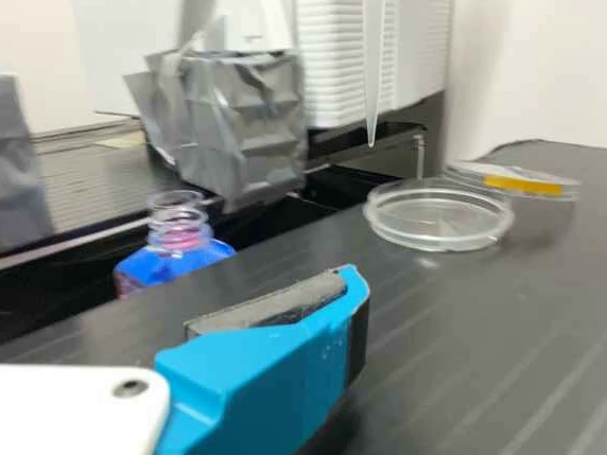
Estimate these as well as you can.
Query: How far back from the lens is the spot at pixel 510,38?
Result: I'd say 59.9 centimetres.
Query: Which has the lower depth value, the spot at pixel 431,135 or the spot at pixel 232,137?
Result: That would be the spot at pixel 232,137.
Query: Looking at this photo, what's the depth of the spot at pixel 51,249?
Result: Estimated at 32.7 centimetres.
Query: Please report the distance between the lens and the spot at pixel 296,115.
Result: Roughly 40.8 centimetres.
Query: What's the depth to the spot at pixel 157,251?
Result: That's 29.5 centimetres.
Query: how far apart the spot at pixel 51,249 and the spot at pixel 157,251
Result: Roughly 8.9 centimetres in a straight line.
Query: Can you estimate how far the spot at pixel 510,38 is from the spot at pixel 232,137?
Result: Around 43.2 centimetres, point to point.
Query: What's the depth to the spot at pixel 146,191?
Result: Roughly 42.7 centimetres.
